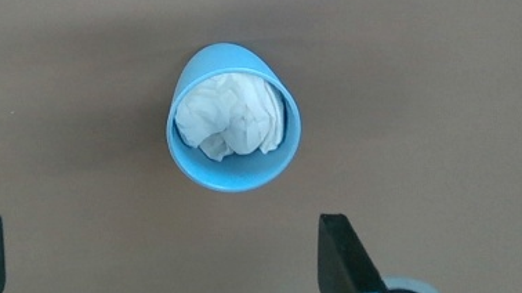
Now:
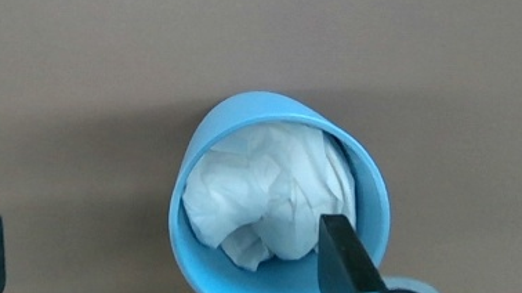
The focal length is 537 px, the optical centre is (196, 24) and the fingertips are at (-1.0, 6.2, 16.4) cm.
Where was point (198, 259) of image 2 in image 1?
[184, 154]
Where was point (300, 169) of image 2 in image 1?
[250, 98]
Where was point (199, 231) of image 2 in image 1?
[185, 137]
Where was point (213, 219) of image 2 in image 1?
[194, 130]
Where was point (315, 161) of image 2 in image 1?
[259, 94]
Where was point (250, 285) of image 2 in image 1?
[218, 170]
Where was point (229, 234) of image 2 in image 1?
[205, 139]
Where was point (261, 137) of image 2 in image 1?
[225, 78]
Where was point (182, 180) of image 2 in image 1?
[174, 108]
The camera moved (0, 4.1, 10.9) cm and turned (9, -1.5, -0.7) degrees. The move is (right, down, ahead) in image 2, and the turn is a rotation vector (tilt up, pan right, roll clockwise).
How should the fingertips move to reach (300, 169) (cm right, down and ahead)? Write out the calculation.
Match in image 1: (250, 98)
Lens distortion: small
Without the rotation = (250, 98) rotated by (-9, 1.5, 0.7) degrees = (265, 188)
Parallax in x = 265 - 300 = -35 px
Pixels from centre = 265 - 196 = 69 px
Depth = (focal length * move right - pixels from centre * move ahead) / parallax = (537 * 0 - 69 * 10.9) / (-35) = (0 - 752.1) / (-35) = -752.1 / (-35) = 21.5 cm
Right of the camera = (x - centre x) * depth / focal length = (300 - 196) * 21.5 / 537 = 4.2 cm
Down from the camera = (y - centre y) * depth / focal length = (169 - 24) * 21.5 / 537 = 5.8 cm
From the fingertips = (right, down, depth) - fingertips = (4.2, 5.8, 21.5) - (-1.0, 6.2, 16.4) = (5.2, -0.4, 5.1) cm
Between the fingers? no
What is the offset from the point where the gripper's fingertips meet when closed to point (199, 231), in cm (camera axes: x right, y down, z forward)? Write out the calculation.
Match in image 1: (185, 137)
Lens distortion: small
Without the rotation = (185, 137) rotated by (-9, 1.5, 0.7) degrees = (197, 229)
Parallax in x = 197 - 199 = -2 px, too small to triangulate
Depth by eye ≈ 21.2 cm
Right of the camera = (x - centre x) * depth / focal length = (199 - 196) * 21.2 / 537 = 0.1 cm
Down from the camera = (y - centre y) * depth / focal length = (231 - 24) * 21.2 / 537 = 8.2 cm
From the fingertips = (right, down, depth) - fingertips = (0.1, 8.2, 21.2) - (-1.0, 6.2, 16.4) = (1.1, 2.0, 4.8) cm
Between the fingers? no
